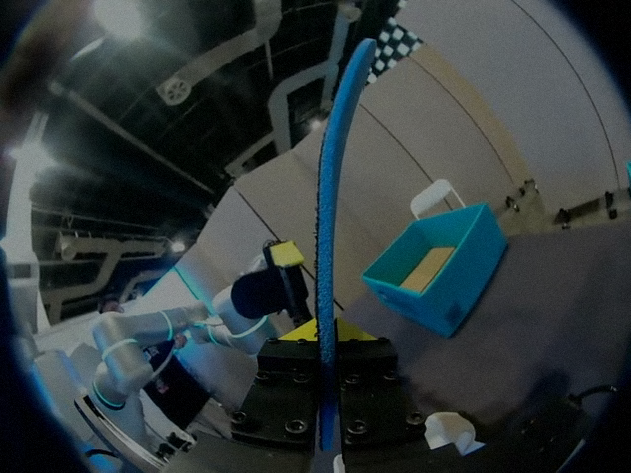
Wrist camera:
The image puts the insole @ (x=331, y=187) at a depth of 0.08 metres.
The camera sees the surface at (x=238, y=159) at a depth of 5.21 metres.
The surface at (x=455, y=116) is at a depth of 1.48 metres.
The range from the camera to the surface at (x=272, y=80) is 3.49 metres.
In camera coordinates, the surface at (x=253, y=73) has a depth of 3.02 metres.
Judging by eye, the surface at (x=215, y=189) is 5.50 metres from the camera.
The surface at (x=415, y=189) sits 1.83 metres from the camera.
